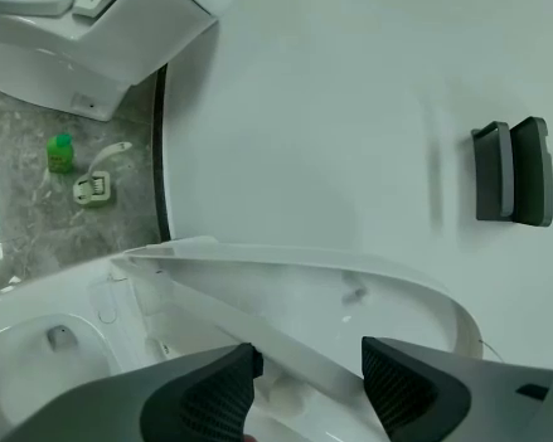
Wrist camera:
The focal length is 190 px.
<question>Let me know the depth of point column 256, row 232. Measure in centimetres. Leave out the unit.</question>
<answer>47.5</answer>
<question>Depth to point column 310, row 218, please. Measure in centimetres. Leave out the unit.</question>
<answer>39.7</answer>
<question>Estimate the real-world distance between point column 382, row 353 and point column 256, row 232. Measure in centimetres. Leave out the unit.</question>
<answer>42.7</answer>
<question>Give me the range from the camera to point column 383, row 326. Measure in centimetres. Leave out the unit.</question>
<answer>17.6</answer>
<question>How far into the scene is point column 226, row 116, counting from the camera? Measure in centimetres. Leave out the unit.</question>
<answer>51.1</answer>
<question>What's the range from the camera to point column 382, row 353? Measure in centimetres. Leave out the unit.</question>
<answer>6.0</answer>
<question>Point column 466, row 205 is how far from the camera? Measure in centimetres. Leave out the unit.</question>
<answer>23.5</answer>
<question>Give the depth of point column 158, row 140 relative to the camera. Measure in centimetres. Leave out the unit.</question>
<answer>71.8</answer>
